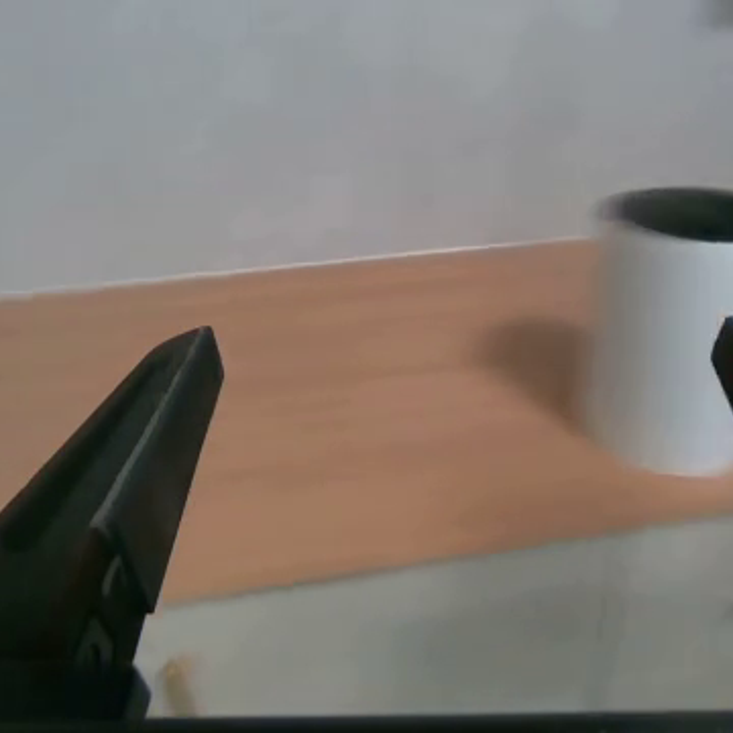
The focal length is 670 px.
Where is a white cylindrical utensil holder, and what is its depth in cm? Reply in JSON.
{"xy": [701, 245], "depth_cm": 45.8}
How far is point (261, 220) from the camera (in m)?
0.949
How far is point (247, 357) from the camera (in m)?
0.745
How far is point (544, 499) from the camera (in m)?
0.525
